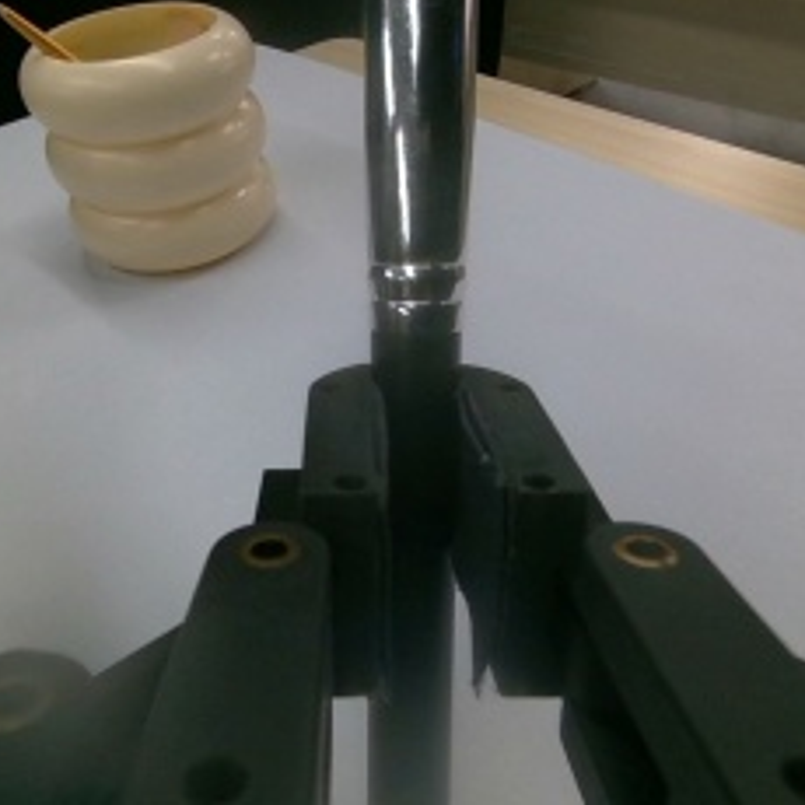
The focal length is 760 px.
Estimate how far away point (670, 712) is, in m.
0.05
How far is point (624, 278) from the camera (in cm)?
32.5
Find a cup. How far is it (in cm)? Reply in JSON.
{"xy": [145, 110], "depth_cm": 30.5}
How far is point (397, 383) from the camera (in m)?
0.09
